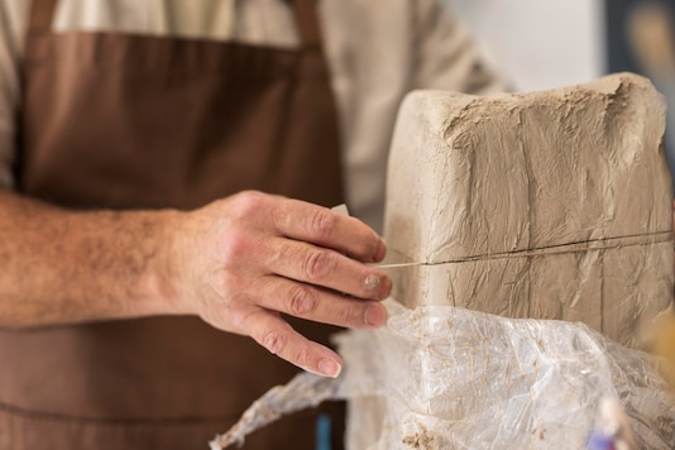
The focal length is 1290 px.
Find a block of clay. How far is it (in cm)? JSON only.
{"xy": [536, 205], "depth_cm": 98.8}
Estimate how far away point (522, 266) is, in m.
0.99
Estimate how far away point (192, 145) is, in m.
1.37
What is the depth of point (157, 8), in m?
1.41
